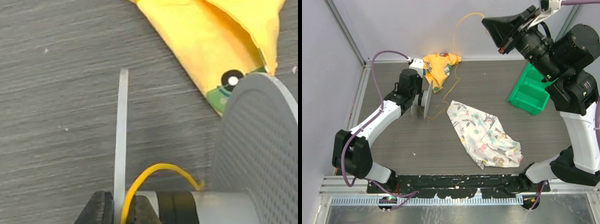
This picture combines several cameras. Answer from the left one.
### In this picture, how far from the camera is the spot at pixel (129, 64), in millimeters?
Approximately 365 millimeters.

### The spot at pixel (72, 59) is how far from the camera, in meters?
Roughly 0.371 meters.

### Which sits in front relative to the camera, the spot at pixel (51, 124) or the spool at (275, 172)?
It's the spool at (275, 172).

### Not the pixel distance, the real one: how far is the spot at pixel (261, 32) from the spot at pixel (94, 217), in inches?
approx 9.4 inches

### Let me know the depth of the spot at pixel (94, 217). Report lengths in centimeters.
Close to 11.5 centimeters.

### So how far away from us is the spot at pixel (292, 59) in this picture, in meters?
It's roughly 0.355 meters from the lens.

